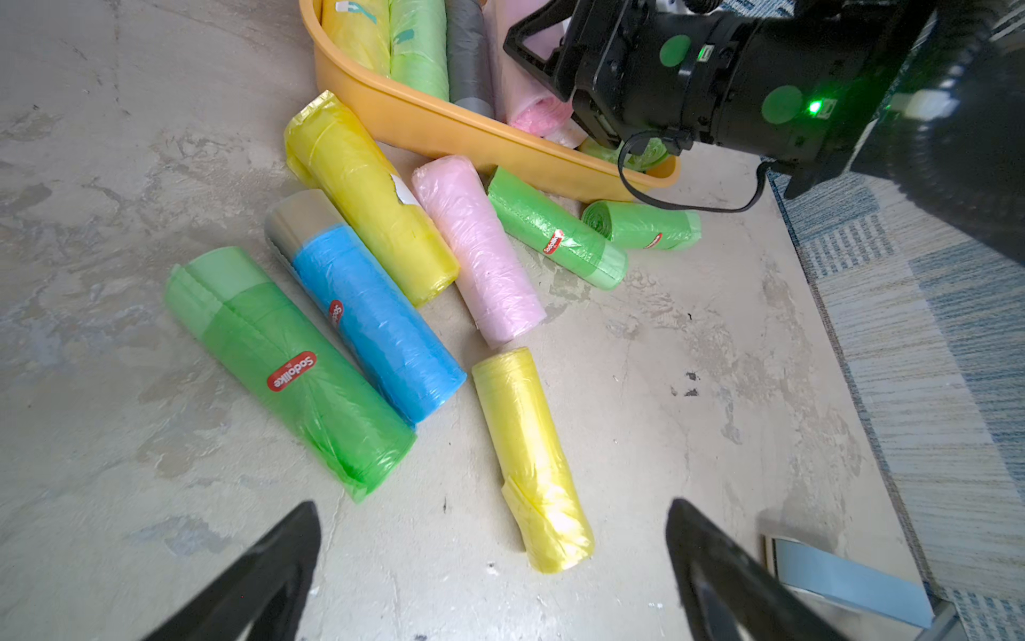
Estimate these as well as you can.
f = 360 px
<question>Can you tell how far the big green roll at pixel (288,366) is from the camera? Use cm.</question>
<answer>Depth: 18.5 centimetres.</answer>
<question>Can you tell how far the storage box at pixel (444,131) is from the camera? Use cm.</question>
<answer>Depth: 26.2 centimetres.</answer>
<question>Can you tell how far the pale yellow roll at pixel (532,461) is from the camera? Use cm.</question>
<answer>Depth: 23.1 centimetres.</answer>
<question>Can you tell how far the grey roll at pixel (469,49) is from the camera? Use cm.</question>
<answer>Depth: 29.9 centimetres.</answer>
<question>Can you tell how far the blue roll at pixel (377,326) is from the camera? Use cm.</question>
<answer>Depth: 21.1 centimetres.</answer>
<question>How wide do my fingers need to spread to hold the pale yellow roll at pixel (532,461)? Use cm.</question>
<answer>About 4.3 centimetres across.</answer>
